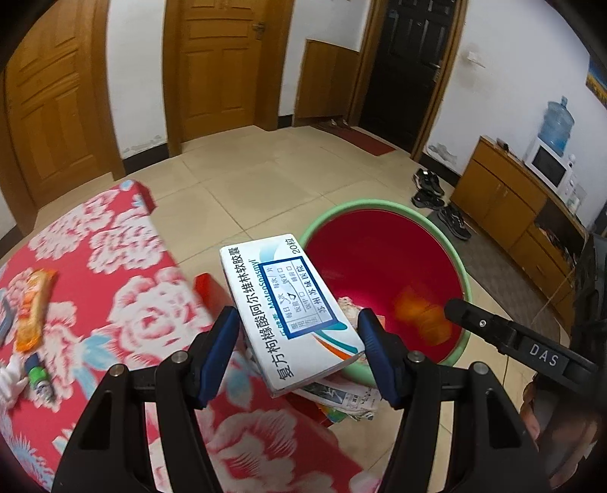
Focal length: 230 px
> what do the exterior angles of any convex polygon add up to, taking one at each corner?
they always add up to 360 degrees.
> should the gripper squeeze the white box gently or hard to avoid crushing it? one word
gently
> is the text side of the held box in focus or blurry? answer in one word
focused
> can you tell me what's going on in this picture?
a black and blue gripper is holding a white medicine box with chinese text near a red bin and a table with a red floral cloth, in a tiled room with wooden doors.
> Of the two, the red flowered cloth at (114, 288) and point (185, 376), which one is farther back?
the red flowered cloth at (114, 288)
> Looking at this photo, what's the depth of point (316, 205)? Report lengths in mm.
1205 mm
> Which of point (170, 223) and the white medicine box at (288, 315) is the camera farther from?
point (170, 223)
